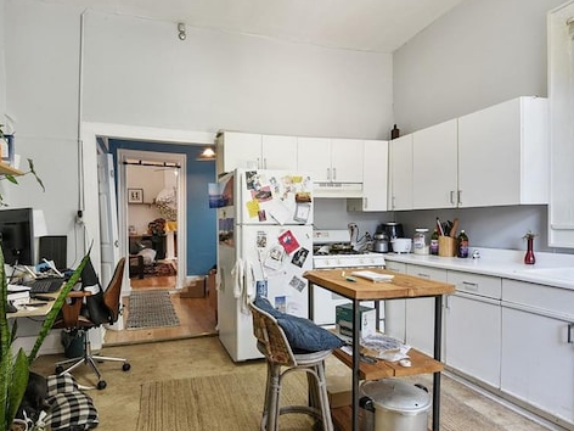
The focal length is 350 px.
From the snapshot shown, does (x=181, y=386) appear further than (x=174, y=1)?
No

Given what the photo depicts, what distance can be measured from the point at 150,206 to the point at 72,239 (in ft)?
15.5

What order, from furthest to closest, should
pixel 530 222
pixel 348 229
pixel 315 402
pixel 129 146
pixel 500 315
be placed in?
pixel 129 146 → pixel 348 229 → pixel 530 222 → pixel 500 315 → pixel 315 402

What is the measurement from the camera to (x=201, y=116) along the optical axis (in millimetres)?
3523

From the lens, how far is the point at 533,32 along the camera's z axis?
9.56ft

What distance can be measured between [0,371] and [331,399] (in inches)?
65.4

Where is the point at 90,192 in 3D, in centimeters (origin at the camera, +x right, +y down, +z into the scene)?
(-187, -21, 311)

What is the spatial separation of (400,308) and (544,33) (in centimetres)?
243

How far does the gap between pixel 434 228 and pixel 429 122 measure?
1.11 metres

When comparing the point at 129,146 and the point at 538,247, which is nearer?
the point at 538,247

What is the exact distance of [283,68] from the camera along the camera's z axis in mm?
3879

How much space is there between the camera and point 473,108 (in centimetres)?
339

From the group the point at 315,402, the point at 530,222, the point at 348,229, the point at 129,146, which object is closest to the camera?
the point at 315,402

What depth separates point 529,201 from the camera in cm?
273

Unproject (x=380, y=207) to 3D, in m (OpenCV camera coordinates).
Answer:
(0.98, -0.08, 3.91)

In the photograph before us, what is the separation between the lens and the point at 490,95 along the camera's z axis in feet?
10.6

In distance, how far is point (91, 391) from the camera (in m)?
2.35

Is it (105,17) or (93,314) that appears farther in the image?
(105,17)

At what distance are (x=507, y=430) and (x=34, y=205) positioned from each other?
3897 mm

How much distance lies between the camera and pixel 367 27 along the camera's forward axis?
3.75 m

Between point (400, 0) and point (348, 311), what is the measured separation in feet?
9.48

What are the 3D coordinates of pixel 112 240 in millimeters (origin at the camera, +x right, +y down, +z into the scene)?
(-1996, 285, 3748)

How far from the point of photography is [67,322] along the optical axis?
7.74 feet
